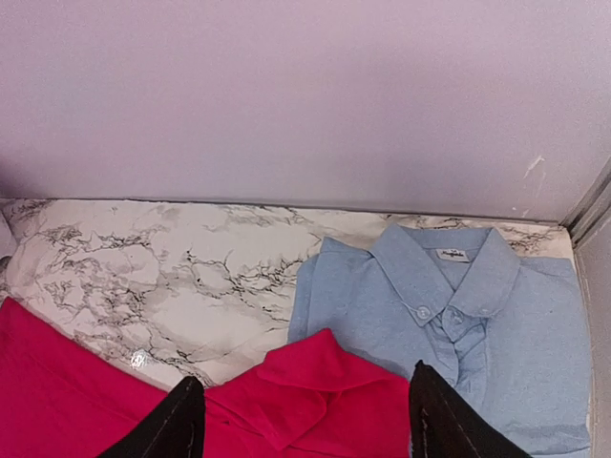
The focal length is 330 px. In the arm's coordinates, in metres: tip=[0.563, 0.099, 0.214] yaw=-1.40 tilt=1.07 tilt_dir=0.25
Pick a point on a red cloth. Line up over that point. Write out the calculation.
Red cloth: at (315, 401)
Spot straight below the gripper: (332, 414)
Offset right in the image ≈ -0.013 m
Offset up in the image ≈ 0.012 m
Image right, in the arm's axes = (cos(yaw), sin(yaw)) = (cos(-1.40), sin(-1.40)) = (0.170, -0.985)
Image up, in the arm's axes = (-sin(yaw), cos(yaw)) = (0.985, 0.170)
Move = offset right × image right + offset up × image up = -0.013 × (0.170, -0.985) + 0.012 × (0.985, 0.170) = (0.010, 0.015) m
Goal = tip + move = (0.563, 0.099) + (0.010, 0.015) = (0.573, 0.114) m
Length of the move = √(0.010² + 0.015²) = 0.018 m
Lined up already (within 0.02 m)? 0.018 < 0.02, so yes
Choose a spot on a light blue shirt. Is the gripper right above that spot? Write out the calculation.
Light blue shirt: at (495, 320)
Spot straight below the gripper: (332, 414)
Offset right in the image ≈ 0.147 m
Offset up in the image ≈ 0.061 m
Image right, in the arm's axes = (cos(yaw), sin(yaw)) = (cos(-1.40), sin(-1.40)) = (0.170, -0.985)
Image up, in the arm's axes = (-sin(yaw), cos(yaw)) = (0.985, 0.170)
Move = offset right × image right + offset up × image up = 0.147 × (0.170, -0.985) + 0.061 × (0.985, 0.170) = (0.085, -0.134) m
Goal = tip + move = (0.563, 0.099) + (0.085, -0.134) = (0.648, -0.035) m
Length of the move = √(0.085² + (-0.134)²) = 0.159 m
Lined up (within 0.02 m)? 0.159 ≥ 0.02, so no
